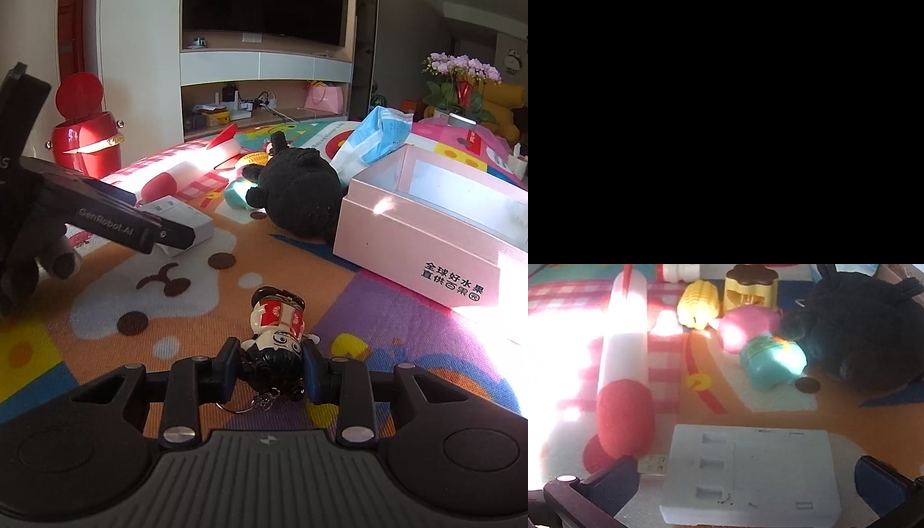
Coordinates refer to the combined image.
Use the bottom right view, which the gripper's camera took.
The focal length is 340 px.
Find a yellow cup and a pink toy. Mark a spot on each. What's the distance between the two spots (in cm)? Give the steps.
Yellow cup: at (748, 288), depth: about 24.6 cm
Pink toy: at (748, 326), depth: about 21.1 cm
Difference in the image plane: about 3.4 cm
Depth difference = 24.6 - 21.1 = 3.5 cm
Total distance = sqrt(difference in the image plane^2 + depth difference^2) = sqrt(3.4^2 + 3.5^2) = 4.9 cm
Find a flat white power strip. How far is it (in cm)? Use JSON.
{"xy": [748, 475], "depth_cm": 13.1}
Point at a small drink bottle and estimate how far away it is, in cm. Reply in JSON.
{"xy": [679, 270], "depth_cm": 31.9}
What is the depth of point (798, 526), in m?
0.126
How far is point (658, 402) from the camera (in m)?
0.199
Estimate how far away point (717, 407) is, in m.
0.199
